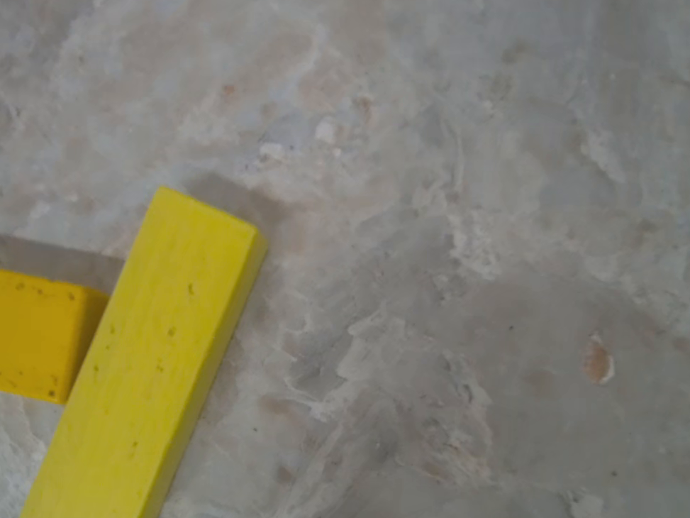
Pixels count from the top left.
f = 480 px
Between the spot at pixel <374, 209> and the lemon-yellow block at pixel <143, 378>, which is nearer the lens?
=> lemon-yellow block at pixel <143, 378>
Which is at less depth: the spot at pixel <479, 463> or the spot at pixel <104, 190>?
=> spot at pixel <479, 463>
distance camera the spot at pixel <571, 175>
[inches]
=> 5
Depth to the spot at pixel <625, 30>, please. [inches]
=> 6
Compute the depth of the spot at pixel <369, 208> in camera coordinates. [inches]
=> 5
Give me the range from the camera to the spot at pixel <364, 39>. [inches]
=> 6
